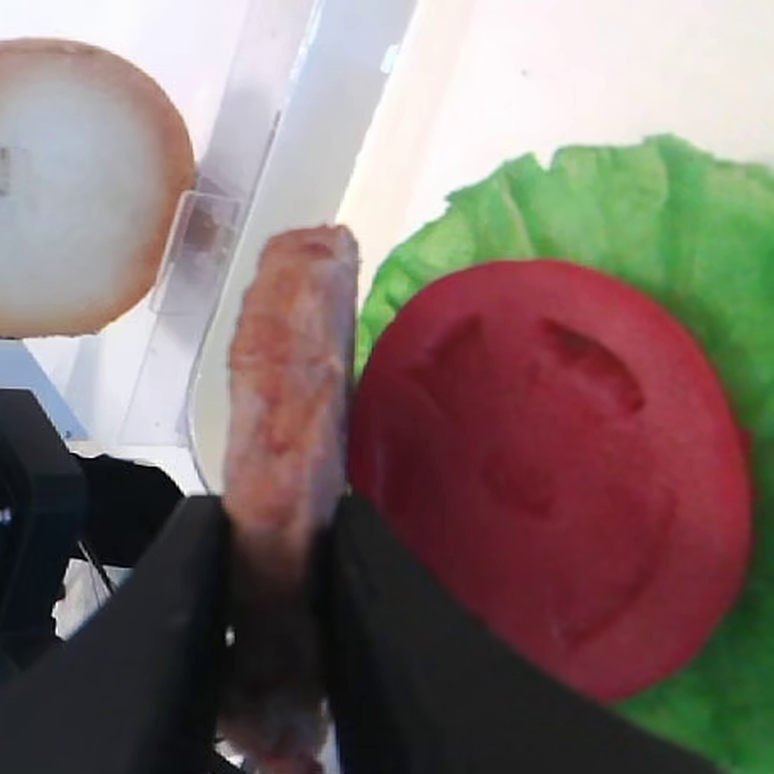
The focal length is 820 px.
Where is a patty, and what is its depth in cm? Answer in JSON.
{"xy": [281, 458], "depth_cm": 10.6}
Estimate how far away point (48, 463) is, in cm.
39.5
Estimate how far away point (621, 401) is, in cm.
13.6
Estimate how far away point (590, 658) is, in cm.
13.9
